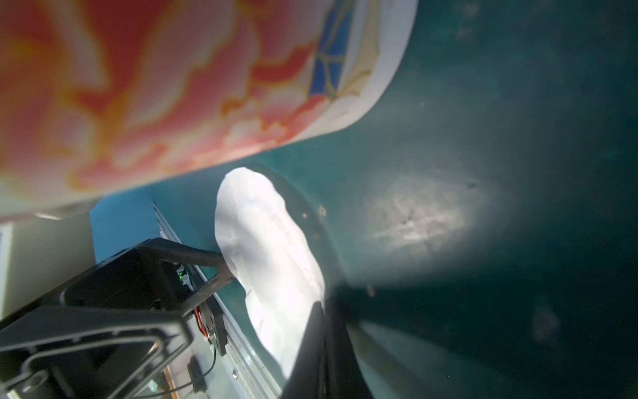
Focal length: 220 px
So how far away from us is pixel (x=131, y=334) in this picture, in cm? roughly 11.7 centimetres
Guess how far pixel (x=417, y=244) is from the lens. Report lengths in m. roughly 0.065 metres
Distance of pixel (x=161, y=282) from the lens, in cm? roughly 17.2 centimetres
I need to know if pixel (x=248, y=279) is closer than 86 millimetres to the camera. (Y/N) N
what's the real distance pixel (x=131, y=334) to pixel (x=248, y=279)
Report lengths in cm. roughly 6.2 centimetres
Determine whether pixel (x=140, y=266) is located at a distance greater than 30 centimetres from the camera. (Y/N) N
